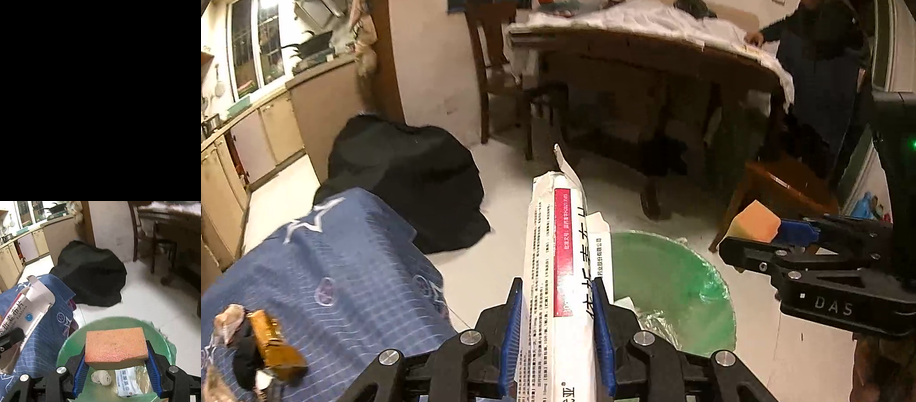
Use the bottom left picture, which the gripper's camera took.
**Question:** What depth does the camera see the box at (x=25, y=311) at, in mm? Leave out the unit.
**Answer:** 125

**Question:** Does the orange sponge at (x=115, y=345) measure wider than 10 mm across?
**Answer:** Yes.

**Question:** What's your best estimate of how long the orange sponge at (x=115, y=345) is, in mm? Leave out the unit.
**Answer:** 48

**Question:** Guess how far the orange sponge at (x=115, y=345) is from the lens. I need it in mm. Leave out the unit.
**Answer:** 97

